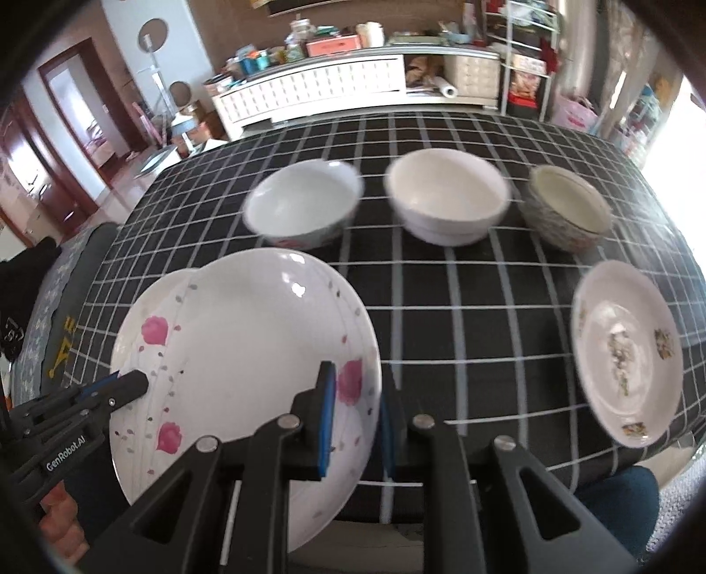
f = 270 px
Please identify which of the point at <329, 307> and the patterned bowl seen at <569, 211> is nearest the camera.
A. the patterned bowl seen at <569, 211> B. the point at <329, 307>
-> B
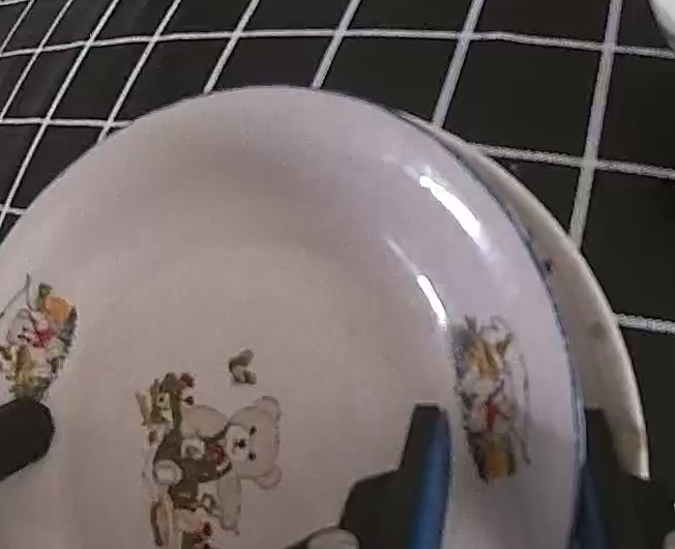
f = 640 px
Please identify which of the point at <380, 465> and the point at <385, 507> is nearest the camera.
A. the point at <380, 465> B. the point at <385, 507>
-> B
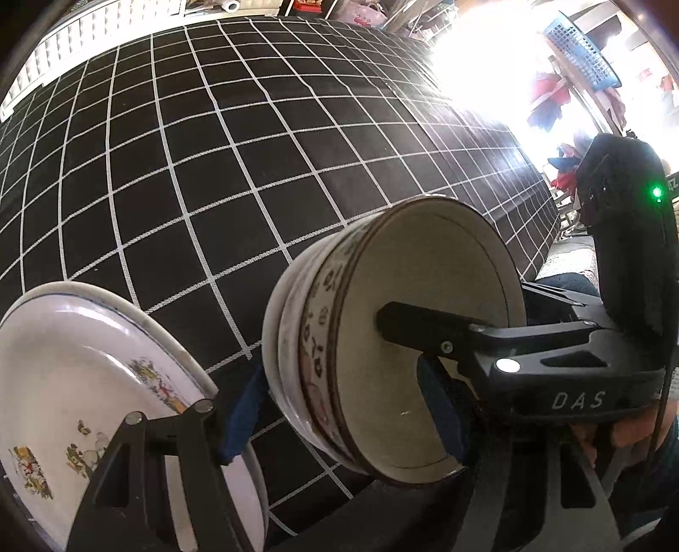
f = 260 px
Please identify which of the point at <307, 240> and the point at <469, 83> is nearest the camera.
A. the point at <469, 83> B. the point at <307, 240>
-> B
